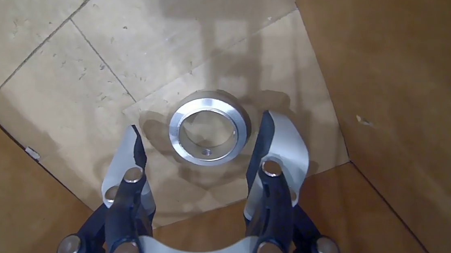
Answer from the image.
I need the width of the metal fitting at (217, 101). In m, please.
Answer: 0.054 meters.
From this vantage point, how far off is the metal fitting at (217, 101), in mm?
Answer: 123 millimeters.
